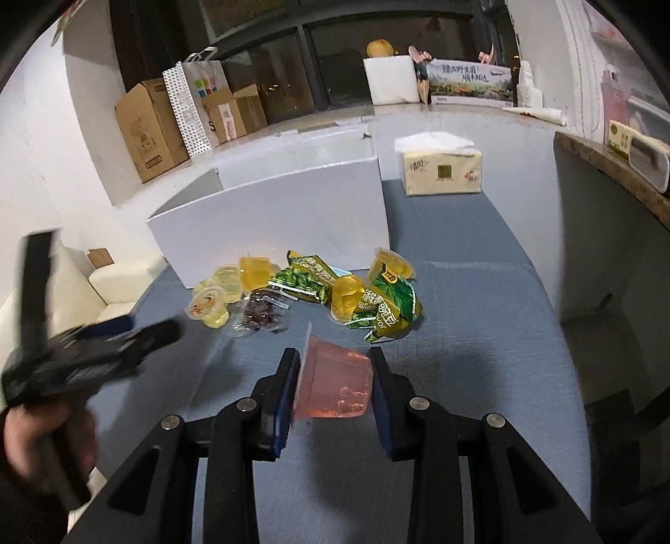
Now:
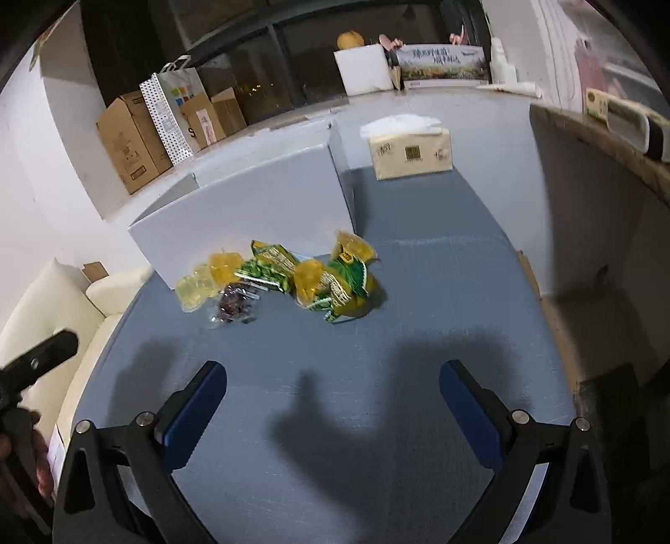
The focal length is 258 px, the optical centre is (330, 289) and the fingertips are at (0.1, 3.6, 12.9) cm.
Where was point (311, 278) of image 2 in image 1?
[350, 295]
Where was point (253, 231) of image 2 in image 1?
[283, 237]
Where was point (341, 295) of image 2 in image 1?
[388, 318]
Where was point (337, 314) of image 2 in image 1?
[379, 334]
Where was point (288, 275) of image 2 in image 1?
[326, 284]
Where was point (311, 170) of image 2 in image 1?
[356, 182]
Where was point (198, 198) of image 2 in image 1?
[229, 198]
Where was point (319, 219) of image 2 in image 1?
[356, 232]
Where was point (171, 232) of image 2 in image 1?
[196, 230]
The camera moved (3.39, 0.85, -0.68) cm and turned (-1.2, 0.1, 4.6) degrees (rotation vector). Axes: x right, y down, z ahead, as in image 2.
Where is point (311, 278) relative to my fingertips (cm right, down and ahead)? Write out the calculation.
In image 1: (350, 295)
Lens distortion: small
Corrected for the turn = (350, 295) rotated by (1.2, -0.1, -4.6) degrees = (350, 288)
Parallax in x = 350 - 311 = 39 px
Pixels from centre = 350 - 330 = 20 px
Depth = (focal length × move right - pixels from centre × move ahead) / parallax = (258 × 3.39 - 20 × (-0.68)) / 39 = (874.62 - (-13.6)) / 39 = 888.22 / 39 = 22.8 cm
Right of the camera = (x - centre x) × depth / focal length = (311 - 330) × 22.8 / 258 = -1.7 cm
Down from the camera = (y - centre y) × depth / focal length = (278 - 289) × 22.8 / 258 = -1.0 cm
From the fingertips = (right, down, depth) - fingertips = (-1.7, -1.0, 22.8) - (0.1, 3.6, 12.9) = (-1.8, -4.6, 9.9) cm
Between the fingers? no
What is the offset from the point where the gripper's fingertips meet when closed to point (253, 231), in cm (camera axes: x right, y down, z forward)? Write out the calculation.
In image 1: (283, 237)
Lens distortion: too large to triangulate
Estimated depth ≈ 26.3 cm
Right of the camera ≈ -8.2 cm
Down from the camera ≈ -6.2 cm
From the fingertips = (right, down, depth) - fingertips = (-8.2, -6.2, 26.3) - (0.1, 3.6, 12.9) = (-8.3, -9.8, 13.4) cm
Between the fingers? no
